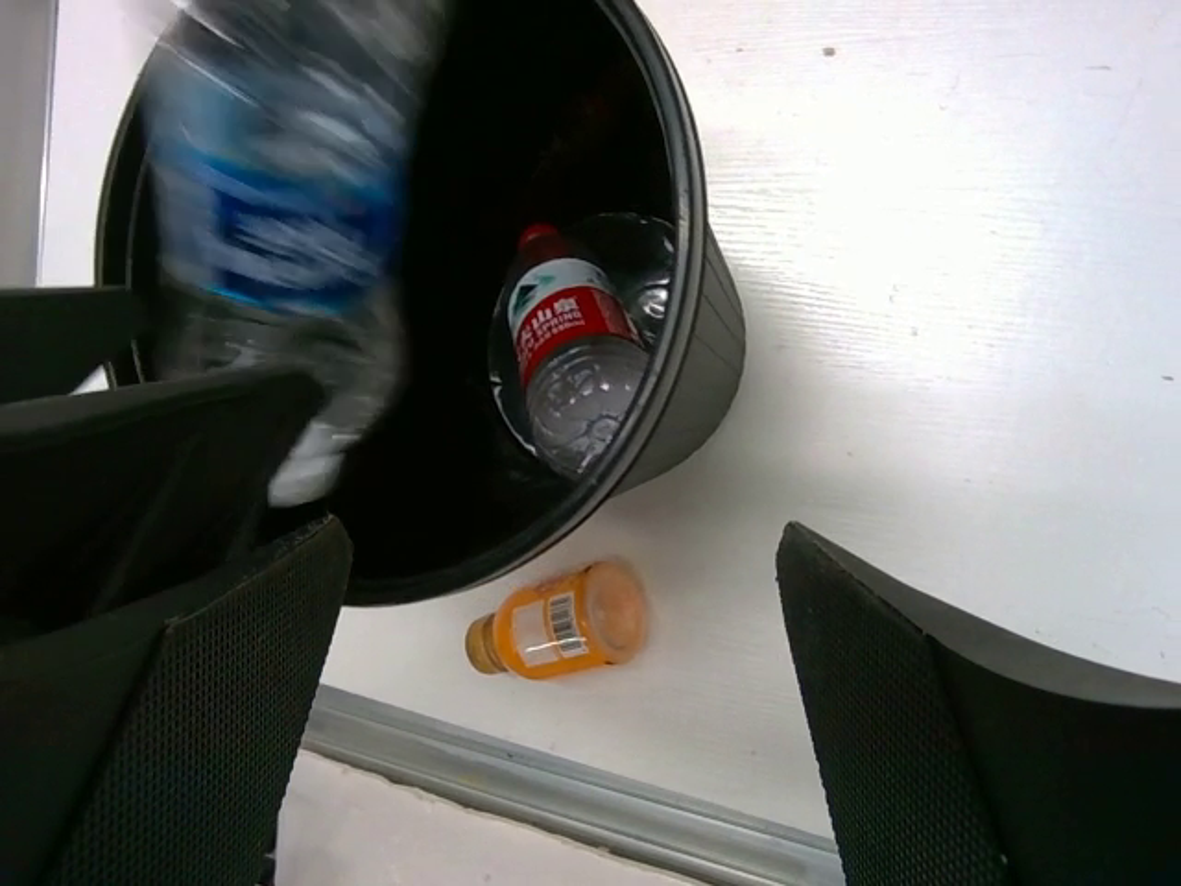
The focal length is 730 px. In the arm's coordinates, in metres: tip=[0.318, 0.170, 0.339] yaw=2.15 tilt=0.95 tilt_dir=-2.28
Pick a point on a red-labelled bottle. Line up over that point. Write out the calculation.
Red-labelled bottle: pixel (576, 342)
Spot straight below the gripper: (769, 488)
Error right in the image ≈ -0.065 m
Error up in the image ≈ 0.069 m
Image right, in the arm's axes = (cos(yaw), sin(yaw)) = (cos(2.15), sin(2.15)) = (-0.547, 0.837)
Image up, in the arm's axes = (-sin(yaw), cos(yaw)) = (-0.837, -0.547)
Move = error right × image right + error up × image up = -0.065 × (-0.547, 0.837) + 0.069 × (-0.837, -0.547) = (-0.022, -0.092) m
New position = tip + move = (0.318, 0.170) + (-0.022, -0.092) = (0.296, 0.078) m
Distance to move = √((-0.022)² + (-0.092)²) = 0.095 m
Lined up already (within 0.02 m)? 0.095 ≥ 0.02, so no
